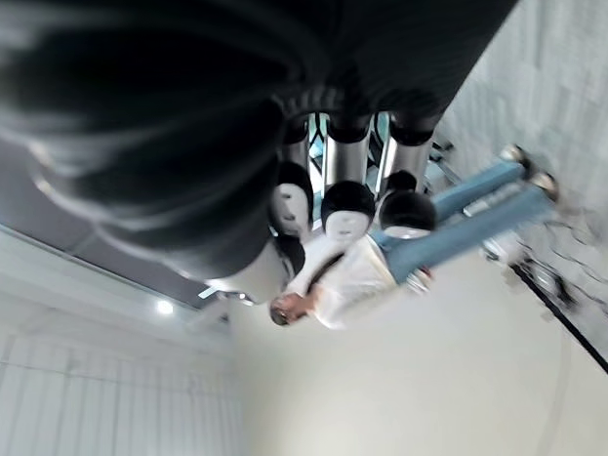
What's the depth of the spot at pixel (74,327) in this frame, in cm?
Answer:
That's 209.4 centimetres.
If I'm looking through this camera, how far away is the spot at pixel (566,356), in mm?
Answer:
The camera is 1715 millimetres from the spot at pixel (566,356).
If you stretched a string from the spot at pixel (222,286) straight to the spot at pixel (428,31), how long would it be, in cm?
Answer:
I get 9.5 centimetres.
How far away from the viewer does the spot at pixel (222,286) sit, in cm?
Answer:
10.7 centimetres or so.
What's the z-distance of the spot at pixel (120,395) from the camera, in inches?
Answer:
That's 80.6 inches.
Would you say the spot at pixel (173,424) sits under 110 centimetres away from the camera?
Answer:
No.
